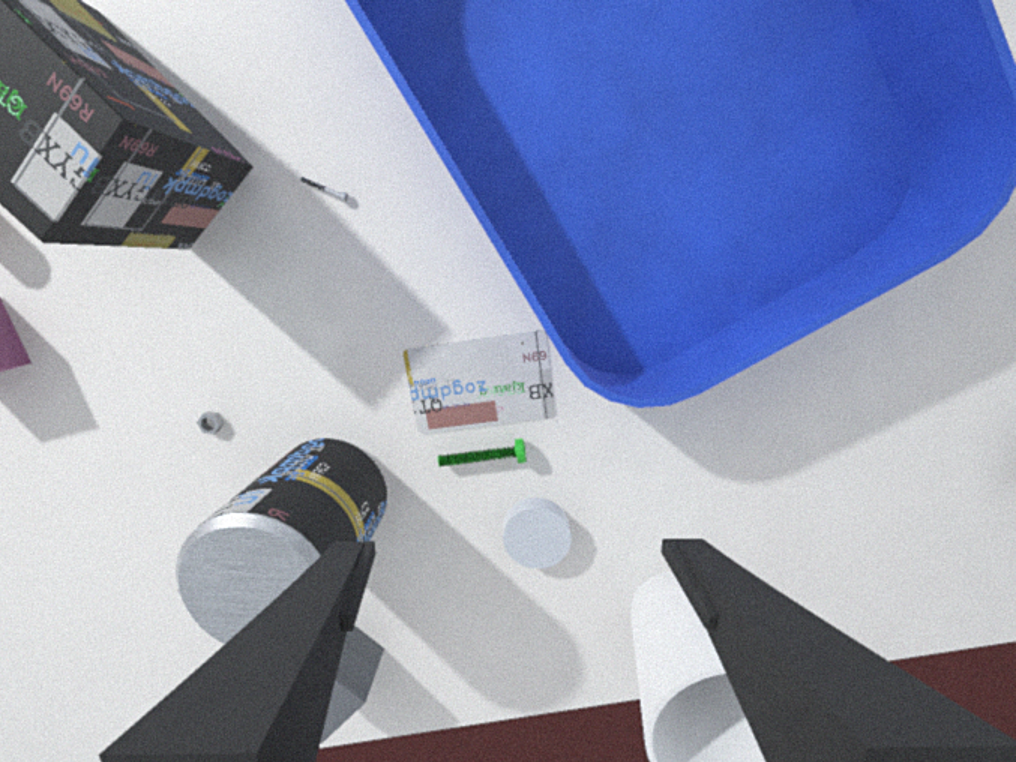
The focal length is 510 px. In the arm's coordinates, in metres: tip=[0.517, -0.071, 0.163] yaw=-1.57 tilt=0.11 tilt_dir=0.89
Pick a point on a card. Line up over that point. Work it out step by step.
Card: pixel (480, 381)
Going straight down, the gripper lands at: (518, 375)
Error right in the image ≈ -0.022 m
Error up in the image ≈ -0.004 m
Image right, in the arm's axes = (cos(yaw), sin(yaw)) = (cos(-1.57), sin(-1.57)) = (0.001, -1.000)
Image up, in the arm's axes = (-sin(yaw), cos(yaw)) = (1.000, 0.001)
Move = error right · image right + error up · image up = -0.022 · (0.001, -1.000) + (-0.004) · (1.000, 0.001) = (-0.004, 0.022) m
New position = tip + move = (0.517, -0.071) + (-0.004, 0.022) = (0.513, -0.049) m
Length of the move = √((-0.004)² + 0.022²) = 0.022 m
Lined up before the move (within 0.02 m)? 0.022 ≥ 0.02, so no
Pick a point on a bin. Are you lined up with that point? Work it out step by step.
Bin: pixel (707, 162)
Going straight down, the gripper lands at: (518, 375)
Error right in the image ≈ 0.096 m
Error up in the image ≈ 0.114 m
Image right, in the arm's axes = (cos(yaw), sin(yaw)) = (cos(-1.57), sin(-1.57)) = (0.001, -1.000)
Image up, in the arm's axes = (-sin(yaw), cos(yaw)) = (1.000, 0.001)
Move = error right · image right + error up · image up = 0.096 · (0.001, -1.000) + 0.114 · (1.000, 0.001) = (0.114, -0.096) m
New position = tip + move = (0.517, -0.071) + (0.114, -0.096) = (0.631, -0.167) m
Length of the move = √(0.114² + (-0.096)²) = 0.149 m
Lined up (within 0.02 m)? 0.149 ≥ 0.02, so no
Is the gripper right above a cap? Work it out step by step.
Cap: pixel (536, 533)
Going straight down, the gripper lands at: (518, 375)
Error right in the image ≈ 0.013 m
Error up in the image ≈ -0.097 m
Image right, in the arm's axes = (cos(yaw), sin(yaw)) = (cos(-1.57), sin(-1.57)) = (0.001, -1.000)
Image up, in the arm's axes = (-sin(yaw), cos(yaw)) = (1.000, 0.001)
Move = error right · image right + error up · image up = 0.013 · (0.001, -1.000) + (-0.097) · (1.000, 0.001) = (-0.097, -0.013) m
New position = tip + move = (0.517, -0.071) + (-0.097, -0.013) = (0.420, -0.084) m
Length of the move = √((-0.097)² + (-0.013)²) = 0.098 m
Lined up (within 0.02 m)? 0.098 ≥ 0.02, so no
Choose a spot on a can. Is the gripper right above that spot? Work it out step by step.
Can: pixel (278, 531)
Going straight down, the gripper lands at: (518, 375)
Error right in the image ≈ -0.103 m
Error up in the image ≈ -0.048 m
Image right, in the arm's axes = (cos(yaw), sin(yaw)) = (cos(-1.57), sin(-1.57)) = (0.001, -1.000)
Image up, in the arm's axes = (-sin(yaw), cos(yaw)) = (1.000, 0.001)
Move = error right · image right + error up · image up = -0.103 · (0.001, -1.000) + (-0.048) · (1.000, 0.001) = (-0.048, 0.103) m
New position = tip + move = (0.517, -0.071) + (-0.048, 0.103) = (0.469, 0.032) m
Length of the move = √((-0.048)² + 0.103²) = 0.114 m
Lined up (within 0.02 m)? 0.114 ≥ 0.02, so no
